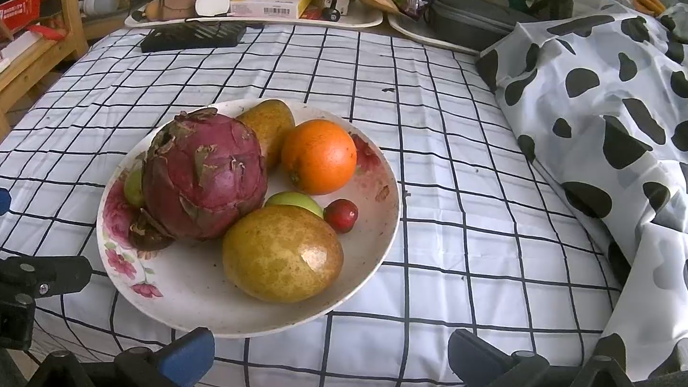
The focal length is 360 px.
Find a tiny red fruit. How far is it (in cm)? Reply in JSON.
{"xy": [342, 215], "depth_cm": 22.6}
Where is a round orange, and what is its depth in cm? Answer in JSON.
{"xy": [320, 157], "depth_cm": 22.0}
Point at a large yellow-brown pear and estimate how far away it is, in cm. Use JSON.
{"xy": [282, 266], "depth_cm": 16.9}
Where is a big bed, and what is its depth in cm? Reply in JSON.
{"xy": [432, 152], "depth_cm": 30.4}
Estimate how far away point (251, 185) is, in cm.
18.5
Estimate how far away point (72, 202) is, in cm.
23.9
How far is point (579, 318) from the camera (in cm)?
22.1
